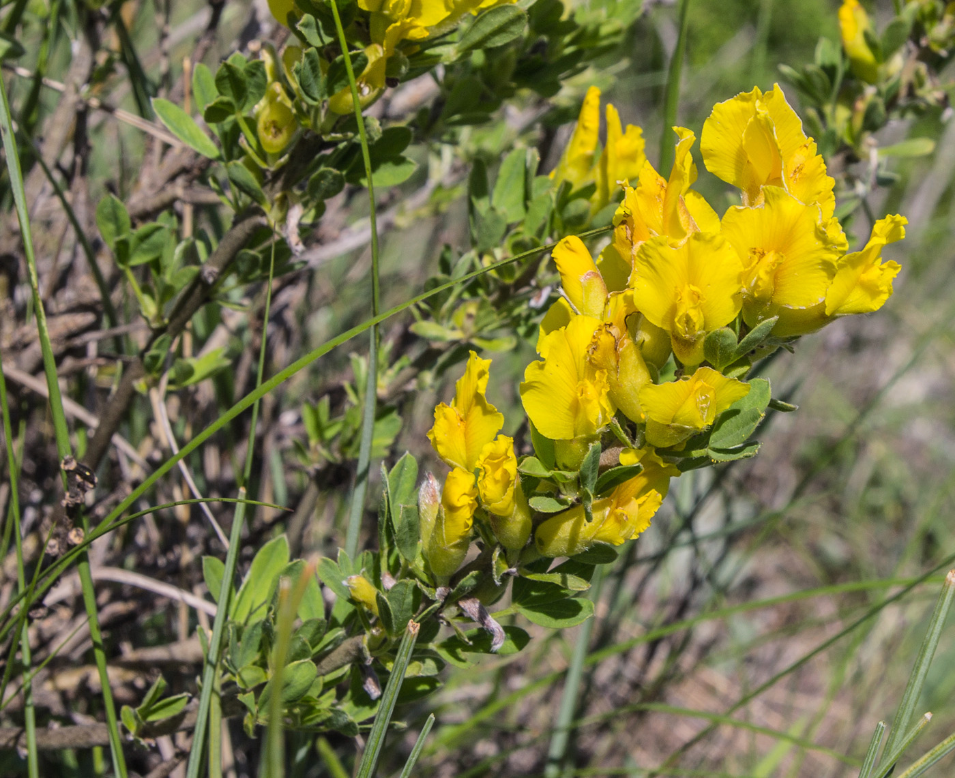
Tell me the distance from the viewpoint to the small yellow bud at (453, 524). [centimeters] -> 19.4 centimetres
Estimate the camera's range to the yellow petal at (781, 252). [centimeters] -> 19.2 centimetres
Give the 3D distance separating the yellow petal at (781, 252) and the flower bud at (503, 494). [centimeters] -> 5.7 centimetres
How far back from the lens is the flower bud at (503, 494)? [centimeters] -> 19.0 centimetres
